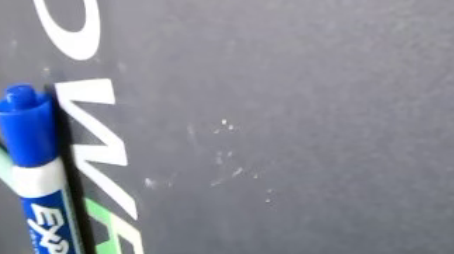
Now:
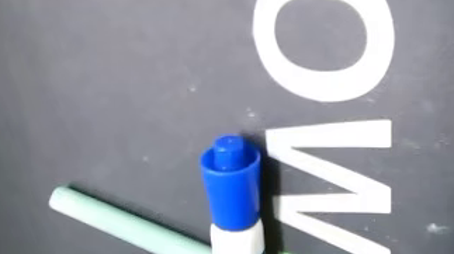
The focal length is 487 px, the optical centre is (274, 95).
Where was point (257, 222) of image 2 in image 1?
[49, 164]
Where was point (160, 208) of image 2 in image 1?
hidden
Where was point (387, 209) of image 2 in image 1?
[125, 162]
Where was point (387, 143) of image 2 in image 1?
[113, 101]
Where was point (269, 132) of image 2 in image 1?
[57, 86]
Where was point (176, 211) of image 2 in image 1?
hidden
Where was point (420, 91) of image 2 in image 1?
[120, 54]
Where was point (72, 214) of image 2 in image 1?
out of view
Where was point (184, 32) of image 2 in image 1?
out of view
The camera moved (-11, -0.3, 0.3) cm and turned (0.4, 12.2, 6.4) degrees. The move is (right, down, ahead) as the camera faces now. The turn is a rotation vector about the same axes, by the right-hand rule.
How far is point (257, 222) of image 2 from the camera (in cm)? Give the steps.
Match in image 1: (49, 164)
Lens distortion: small
With the camera's turn undone = (49, 164) rotated by (-0.4, -12.2, -6.4) degrees = (-82, 211)
Disparity in x = -82 − 257 = -339 px
Pixels from centre = -82 − 274 = -356 px
Depth = (focal length × move right − pixels from centre × move ahead) ÷ disparity = (487 × (-11) − (-356) × 0.3) ÷ (-339) = (-5357 − (-106.8)) ÷ (-339) = -5250.2 ÷ (-339) = 15.5 cm
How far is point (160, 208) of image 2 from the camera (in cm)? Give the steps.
Match in image 1: hidden, so can't triangulate
Estimated depth ≈ 18.7 cm
